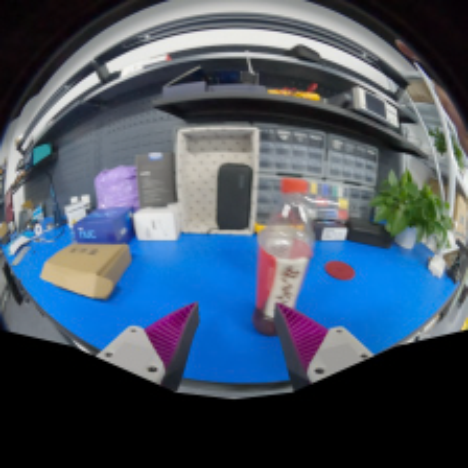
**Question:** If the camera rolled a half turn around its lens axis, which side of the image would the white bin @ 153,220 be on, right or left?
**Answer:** right

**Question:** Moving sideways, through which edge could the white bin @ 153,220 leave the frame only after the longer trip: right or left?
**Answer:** right

